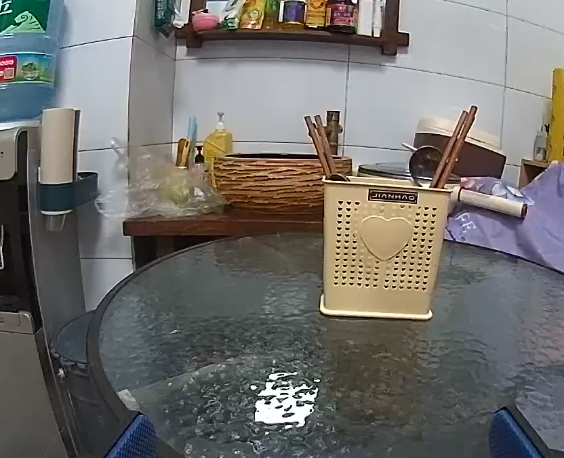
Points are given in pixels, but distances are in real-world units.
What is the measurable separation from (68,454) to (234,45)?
4.478ft

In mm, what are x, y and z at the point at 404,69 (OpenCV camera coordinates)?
(413, -576, 1351)

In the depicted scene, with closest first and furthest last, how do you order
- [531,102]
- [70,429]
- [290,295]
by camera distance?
[290,295] < [70,429] < [531,102]

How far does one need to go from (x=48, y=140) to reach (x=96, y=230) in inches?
13.26

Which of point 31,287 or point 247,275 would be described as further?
point 31,287

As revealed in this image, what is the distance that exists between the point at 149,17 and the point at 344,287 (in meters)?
1.00

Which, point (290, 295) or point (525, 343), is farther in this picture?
point (290, 295)

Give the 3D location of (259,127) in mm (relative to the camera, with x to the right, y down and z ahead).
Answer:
(-82, -353, 1408)

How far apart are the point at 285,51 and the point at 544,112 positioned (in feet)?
3.31

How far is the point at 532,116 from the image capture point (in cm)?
136.0

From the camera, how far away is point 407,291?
0.46 meters

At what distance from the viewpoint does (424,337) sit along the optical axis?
422 mm

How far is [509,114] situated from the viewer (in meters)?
1.37

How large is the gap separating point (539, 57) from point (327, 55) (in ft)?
2.75

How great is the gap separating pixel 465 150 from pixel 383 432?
1082 mm

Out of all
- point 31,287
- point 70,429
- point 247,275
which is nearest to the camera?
point 247,275

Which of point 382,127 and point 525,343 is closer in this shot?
point 525,343

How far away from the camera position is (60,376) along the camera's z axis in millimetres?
870

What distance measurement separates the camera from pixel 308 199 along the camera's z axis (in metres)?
1.04

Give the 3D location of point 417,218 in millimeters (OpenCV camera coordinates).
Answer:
(146, -14, 435)

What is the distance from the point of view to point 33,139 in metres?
0.80

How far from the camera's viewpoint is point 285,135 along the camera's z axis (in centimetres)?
141.2

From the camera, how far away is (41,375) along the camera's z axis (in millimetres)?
844
